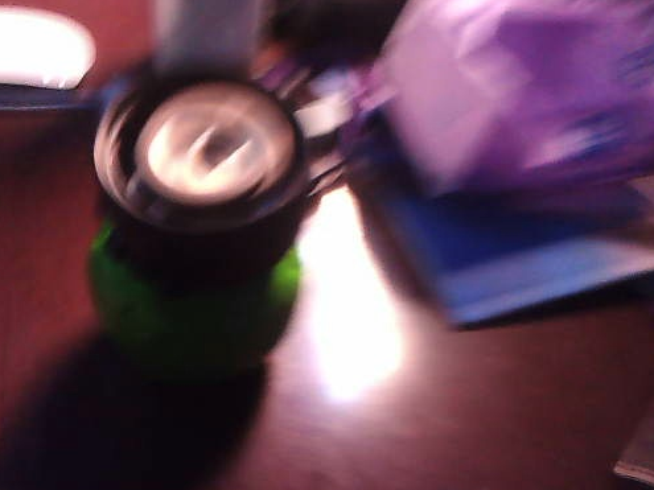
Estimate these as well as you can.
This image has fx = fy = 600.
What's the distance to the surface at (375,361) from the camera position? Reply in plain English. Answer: The camera is 26.7 cm from the surface at (375,361).
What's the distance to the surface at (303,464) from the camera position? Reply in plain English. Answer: 22.9 cm, roughly.
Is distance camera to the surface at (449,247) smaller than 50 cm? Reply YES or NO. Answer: YES
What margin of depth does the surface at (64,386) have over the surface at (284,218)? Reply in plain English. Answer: 6.5 cm more distance.
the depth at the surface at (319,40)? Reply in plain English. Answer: 39.7 cm.
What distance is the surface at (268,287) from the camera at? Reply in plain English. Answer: Close to 20.2 cm.
